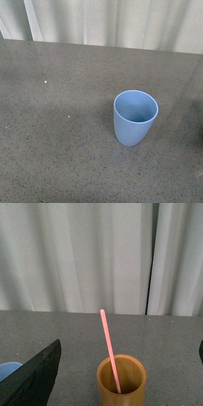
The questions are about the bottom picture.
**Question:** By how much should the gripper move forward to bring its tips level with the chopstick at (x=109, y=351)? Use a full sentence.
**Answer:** Measured along the approach axis, the fingertips are short of the chopstick at (x=109, y=351) by 14.0 centimeters.

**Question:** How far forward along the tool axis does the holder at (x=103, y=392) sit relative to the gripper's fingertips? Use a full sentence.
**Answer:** Counting only the direction the gripper points, the holder at (x=103, y=392) is ahead of the jaw tips by 8.0 centimeters.

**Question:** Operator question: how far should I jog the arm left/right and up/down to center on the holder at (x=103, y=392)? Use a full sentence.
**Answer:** The lateral and vertical move bringing the gripper in line with the holder at (x=103, y=392) is 2.3 centimeters left and 17.2 centimeters down.

